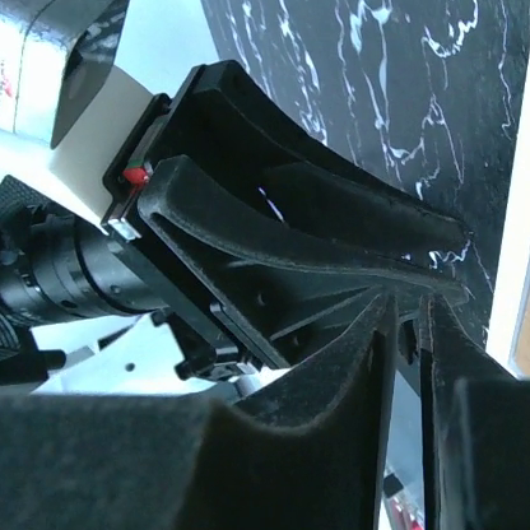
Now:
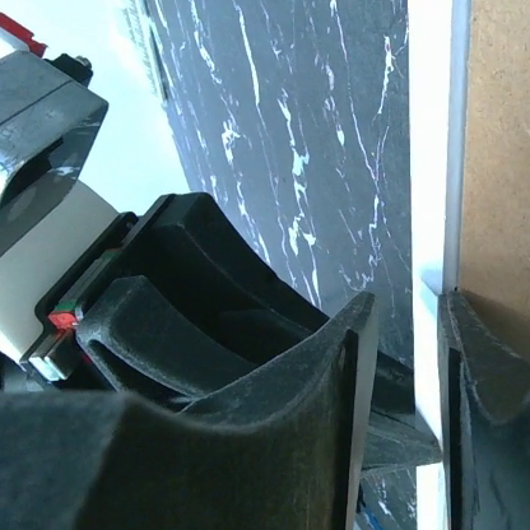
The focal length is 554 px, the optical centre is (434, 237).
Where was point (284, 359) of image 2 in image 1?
on the gripper
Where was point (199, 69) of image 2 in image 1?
out of view
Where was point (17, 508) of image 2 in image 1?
on the gripper
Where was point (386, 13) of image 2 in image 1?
out of view
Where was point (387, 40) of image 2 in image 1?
out of view
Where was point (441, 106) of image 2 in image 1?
out of view
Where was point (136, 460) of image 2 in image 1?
on the gripper
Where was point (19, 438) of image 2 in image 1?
on the gripper
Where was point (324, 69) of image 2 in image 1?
out of view
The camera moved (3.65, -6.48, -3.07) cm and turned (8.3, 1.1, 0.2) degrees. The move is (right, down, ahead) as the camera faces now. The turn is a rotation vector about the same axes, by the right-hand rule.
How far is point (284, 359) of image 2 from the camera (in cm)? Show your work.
In image 1: it moves with the camera, so can't triangulate
Depth: about 9.5 cm
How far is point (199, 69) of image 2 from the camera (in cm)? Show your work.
In image 1: out of view, so can't triangulate
Depth: about 36.8 cm
